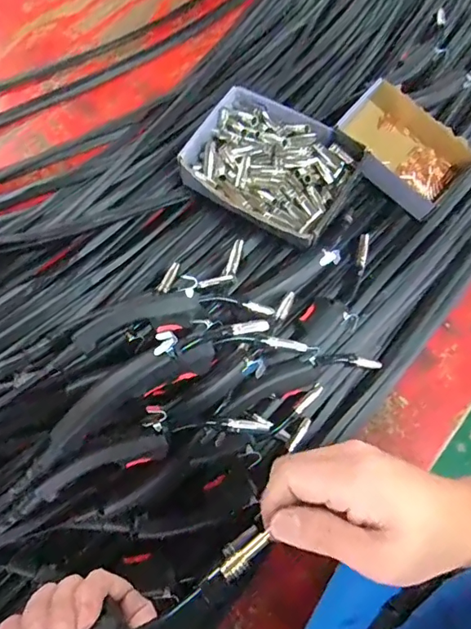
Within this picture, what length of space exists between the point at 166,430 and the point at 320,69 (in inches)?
30.07

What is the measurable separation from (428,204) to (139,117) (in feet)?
1.704

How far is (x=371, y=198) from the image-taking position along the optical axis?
2.503 ft

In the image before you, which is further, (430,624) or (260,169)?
(260,169)

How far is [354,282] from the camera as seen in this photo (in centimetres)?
71.6

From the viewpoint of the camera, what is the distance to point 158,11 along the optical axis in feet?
3.210

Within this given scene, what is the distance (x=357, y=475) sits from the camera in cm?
30.1

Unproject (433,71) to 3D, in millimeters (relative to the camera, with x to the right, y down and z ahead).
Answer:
(354, -434, 875)

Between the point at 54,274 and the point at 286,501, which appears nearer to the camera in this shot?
the point at 286,501

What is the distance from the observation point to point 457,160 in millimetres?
796

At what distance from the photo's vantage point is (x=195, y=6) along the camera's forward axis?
99.0 centimetres

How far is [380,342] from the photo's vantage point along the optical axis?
2.469ft

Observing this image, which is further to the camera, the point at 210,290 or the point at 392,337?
the point at 392,337

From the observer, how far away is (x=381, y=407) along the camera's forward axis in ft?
2.353

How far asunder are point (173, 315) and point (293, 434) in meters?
0.234

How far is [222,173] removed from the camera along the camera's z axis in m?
0.746

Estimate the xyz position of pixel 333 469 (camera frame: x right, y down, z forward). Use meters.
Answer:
(0.061, 0.096, 0.303)

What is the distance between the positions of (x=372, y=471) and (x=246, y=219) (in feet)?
1.676

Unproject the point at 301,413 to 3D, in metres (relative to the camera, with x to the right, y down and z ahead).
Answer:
(0.093, 0.139, 0.681)

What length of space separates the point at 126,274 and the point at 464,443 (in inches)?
47.08

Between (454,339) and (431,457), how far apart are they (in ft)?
0.615

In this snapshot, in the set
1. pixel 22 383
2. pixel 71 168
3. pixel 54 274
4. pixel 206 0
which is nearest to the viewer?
pixel 22 383

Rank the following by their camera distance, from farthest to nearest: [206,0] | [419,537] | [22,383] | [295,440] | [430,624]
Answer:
[206,0]
[295,440]
[22,383]
[430,624]
[419,537]
